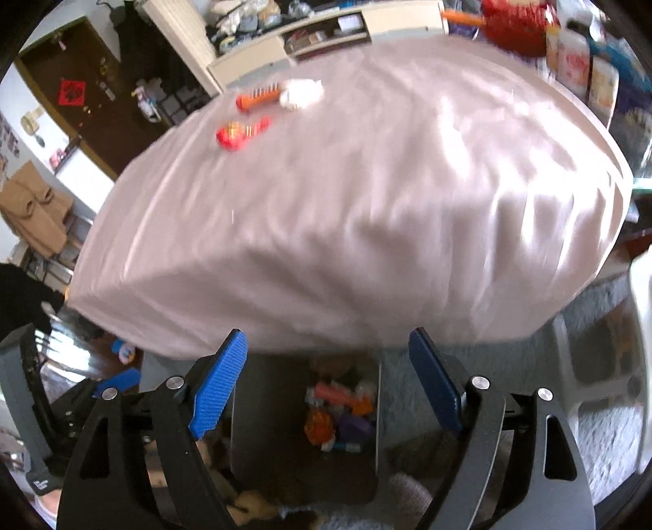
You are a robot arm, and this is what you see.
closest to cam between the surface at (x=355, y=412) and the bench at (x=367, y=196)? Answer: The bench at (x=367, y=196) is nearer the lens.
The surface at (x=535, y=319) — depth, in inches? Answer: About 9.9 in from the camera.
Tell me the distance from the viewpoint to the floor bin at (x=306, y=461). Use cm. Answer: Close to 39.0 cm.
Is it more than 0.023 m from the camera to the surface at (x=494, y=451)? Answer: Yes.
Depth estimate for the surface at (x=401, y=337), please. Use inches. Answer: It's 13.2 in away.
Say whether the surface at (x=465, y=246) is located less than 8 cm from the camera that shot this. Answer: No.
